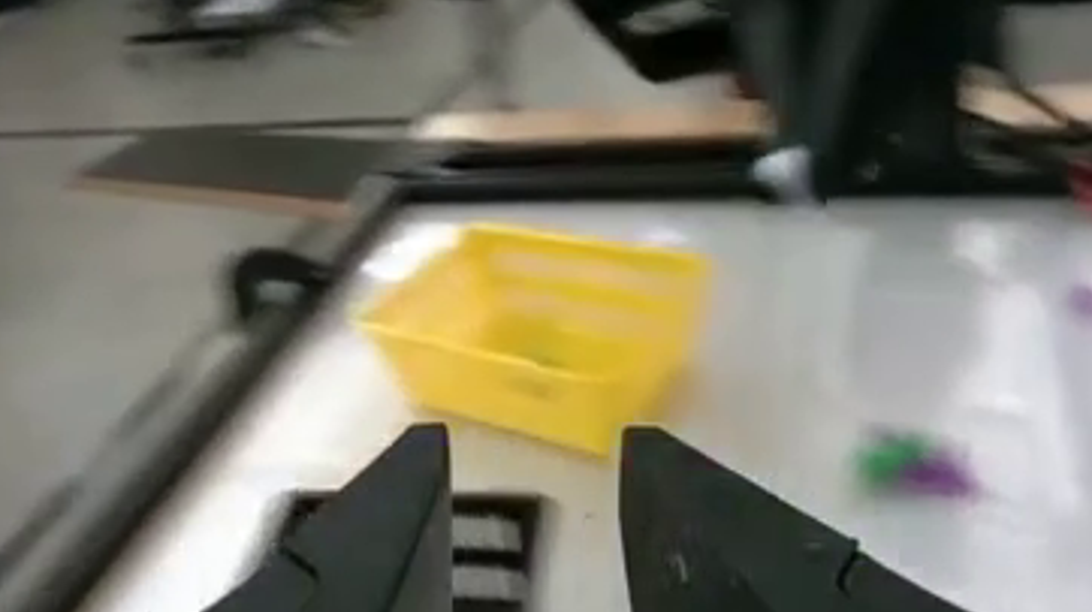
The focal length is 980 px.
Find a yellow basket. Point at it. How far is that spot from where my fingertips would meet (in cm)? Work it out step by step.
Where the fingertips would meet: pixel (540, 469), depth: about 11.0 cm
Yellow basket: pixel (538, 330), depth: about 56.2 cm
Ahead = object depth - fingertip depth = 56.2 - 11.0 = 45.2 cm
Right of the fingertips: about 4.1 cm
Down from the fingertips: about -0.1 cm
Straight-line distance = sqrt(ahead^2 + right^2 + down^2) = sqrt(45.2^2 + 4.1^2 + (-0.1)^2) = 45.4 cm
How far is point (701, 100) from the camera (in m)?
0.779
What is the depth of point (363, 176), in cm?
290.8
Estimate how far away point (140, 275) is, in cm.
270.3
